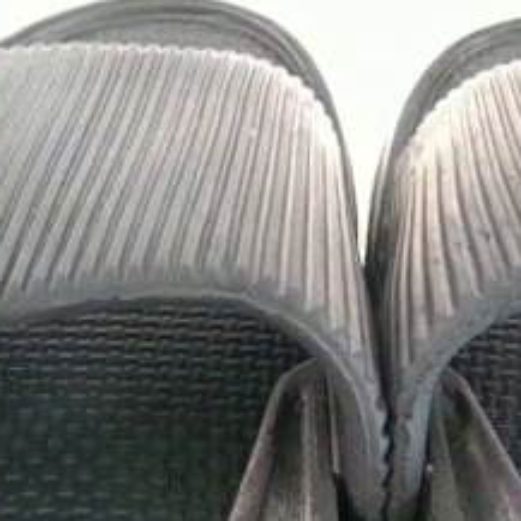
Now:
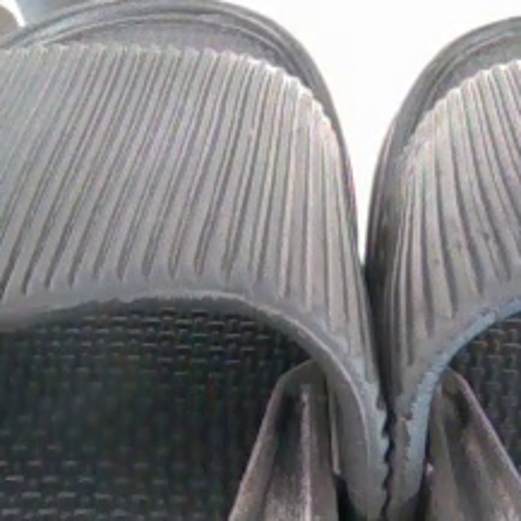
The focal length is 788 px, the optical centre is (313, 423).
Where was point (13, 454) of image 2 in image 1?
moved
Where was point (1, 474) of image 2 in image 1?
moved
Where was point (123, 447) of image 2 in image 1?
moved
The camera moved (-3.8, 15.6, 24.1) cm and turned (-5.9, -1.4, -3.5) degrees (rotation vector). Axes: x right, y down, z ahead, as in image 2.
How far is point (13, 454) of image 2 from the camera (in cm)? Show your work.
Same point in image 1: it moved, so can't triangulate
Estimated depth ≈ 12.1 cm
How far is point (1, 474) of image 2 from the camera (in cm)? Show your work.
Same point in image 1: it moved, so can't triangulate
Estimated depth ≈ 11.9 cm
